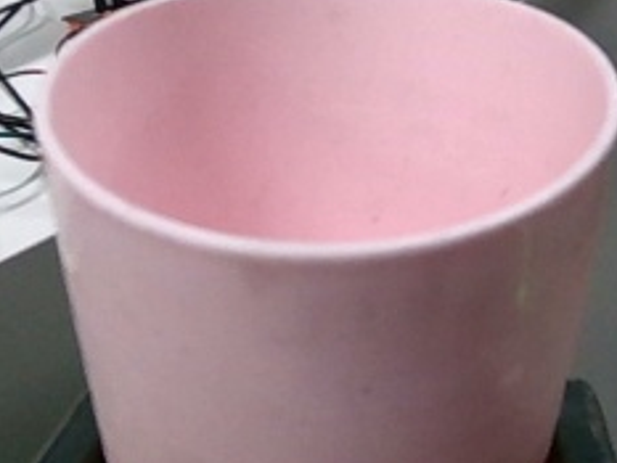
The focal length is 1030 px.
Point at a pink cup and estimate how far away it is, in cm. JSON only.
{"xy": [329, 183], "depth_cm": 15.9}
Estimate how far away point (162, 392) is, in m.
0.103
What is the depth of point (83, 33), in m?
0.129
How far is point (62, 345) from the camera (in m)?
0.660
